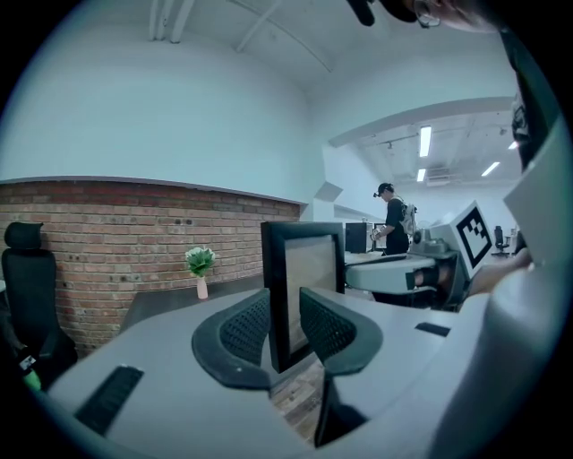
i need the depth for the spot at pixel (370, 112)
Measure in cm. 93.9
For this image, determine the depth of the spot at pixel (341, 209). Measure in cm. 200.1
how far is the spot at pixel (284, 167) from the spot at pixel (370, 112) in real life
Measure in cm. 102.1
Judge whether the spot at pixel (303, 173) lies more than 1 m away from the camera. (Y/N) Y
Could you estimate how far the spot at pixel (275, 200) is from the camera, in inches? 50.5
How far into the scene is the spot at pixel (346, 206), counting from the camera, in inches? 78.7
